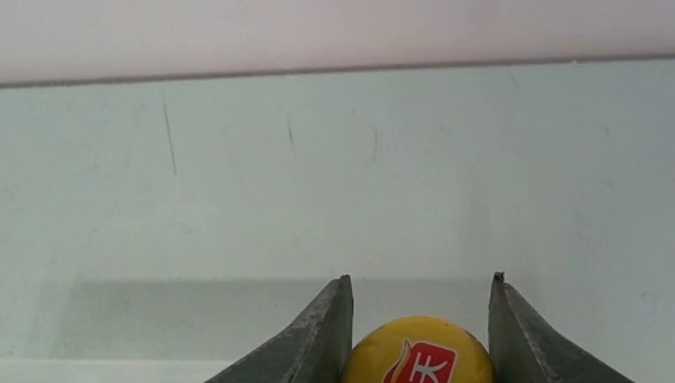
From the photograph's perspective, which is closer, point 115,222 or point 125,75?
point 115,222

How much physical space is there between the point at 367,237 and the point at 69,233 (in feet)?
0.624

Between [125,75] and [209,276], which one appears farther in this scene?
[125,75]

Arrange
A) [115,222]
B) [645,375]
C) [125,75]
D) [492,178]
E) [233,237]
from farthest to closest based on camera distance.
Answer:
1. [125,75]
2. [115,222]
3. [233,237]
4. [492,178]
5. [645,375]

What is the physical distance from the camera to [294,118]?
399mm

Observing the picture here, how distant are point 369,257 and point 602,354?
139 mm

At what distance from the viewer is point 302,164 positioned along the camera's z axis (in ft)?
1.255

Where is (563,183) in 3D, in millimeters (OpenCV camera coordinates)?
(132, -5, 336)

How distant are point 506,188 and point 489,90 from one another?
69mm

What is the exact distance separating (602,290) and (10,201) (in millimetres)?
375

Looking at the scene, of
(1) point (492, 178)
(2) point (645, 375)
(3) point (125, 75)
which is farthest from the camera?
(3) point (125, 75)

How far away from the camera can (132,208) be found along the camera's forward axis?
398mm

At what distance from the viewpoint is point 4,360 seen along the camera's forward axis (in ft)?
1.223

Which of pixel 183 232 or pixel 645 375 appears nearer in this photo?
pixel 645 375

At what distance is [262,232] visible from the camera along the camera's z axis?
369mm

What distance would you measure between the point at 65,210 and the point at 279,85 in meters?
0.157

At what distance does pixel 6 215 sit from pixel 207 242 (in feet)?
0.462

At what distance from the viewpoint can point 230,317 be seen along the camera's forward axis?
0.350 meters

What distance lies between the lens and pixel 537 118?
0.358 meters

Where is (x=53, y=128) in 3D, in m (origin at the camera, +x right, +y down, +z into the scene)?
(-0.190, -0.042, 0.441)

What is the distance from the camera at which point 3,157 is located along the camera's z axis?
0.439 metres

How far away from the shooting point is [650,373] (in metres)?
0.281

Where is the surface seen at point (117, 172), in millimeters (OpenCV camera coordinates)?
(-140, -11, 413)
